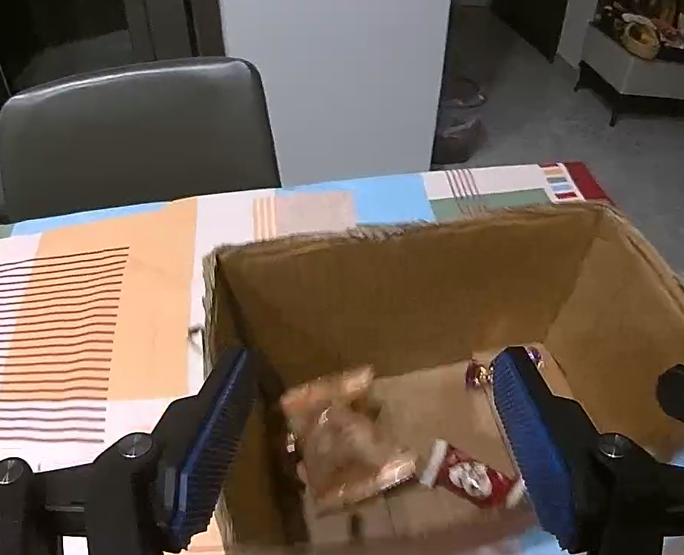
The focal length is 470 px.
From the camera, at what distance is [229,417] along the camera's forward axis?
10.1 cm

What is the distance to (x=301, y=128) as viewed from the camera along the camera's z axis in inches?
51.52

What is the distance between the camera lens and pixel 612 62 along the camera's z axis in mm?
1745

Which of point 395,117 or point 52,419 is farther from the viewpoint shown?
point 395,117

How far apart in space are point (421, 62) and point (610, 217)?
3.624 ft

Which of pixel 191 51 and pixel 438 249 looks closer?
pixel 438 249

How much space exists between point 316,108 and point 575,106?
1.478 meters

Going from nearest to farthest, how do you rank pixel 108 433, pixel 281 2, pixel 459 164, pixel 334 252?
pixel 334 252 → pixel 108 433 → pixel 281 2 → pixel 459 164

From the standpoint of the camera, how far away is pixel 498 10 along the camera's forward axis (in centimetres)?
278.6

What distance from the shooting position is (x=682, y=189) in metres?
1.606

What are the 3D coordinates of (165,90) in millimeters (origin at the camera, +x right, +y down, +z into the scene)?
(-205, -208, 476)

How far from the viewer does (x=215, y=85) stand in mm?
475

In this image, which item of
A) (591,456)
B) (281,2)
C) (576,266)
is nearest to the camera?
(591,456)

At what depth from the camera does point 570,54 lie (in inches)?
83.98

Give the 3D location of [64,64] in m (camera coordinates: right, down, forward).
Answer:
(-1.801, -1.293, 2.359)

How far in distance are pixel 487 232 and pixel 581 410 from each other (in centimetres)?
16.6

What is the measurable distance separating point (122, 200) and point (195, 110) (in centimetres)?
14.3

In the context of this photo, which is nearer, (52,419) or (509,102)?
(52,419)

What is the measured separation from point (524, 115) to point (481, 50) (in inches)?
29.04

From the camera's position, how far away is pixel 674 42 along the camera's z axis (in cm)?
155.6

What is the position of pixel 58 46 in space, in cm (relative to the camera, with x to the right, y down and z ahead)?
(-205.4, -156.8, 256.9)

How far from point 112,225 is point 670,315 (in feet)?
1.605

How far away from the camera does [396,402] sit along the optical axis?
32.4 cm
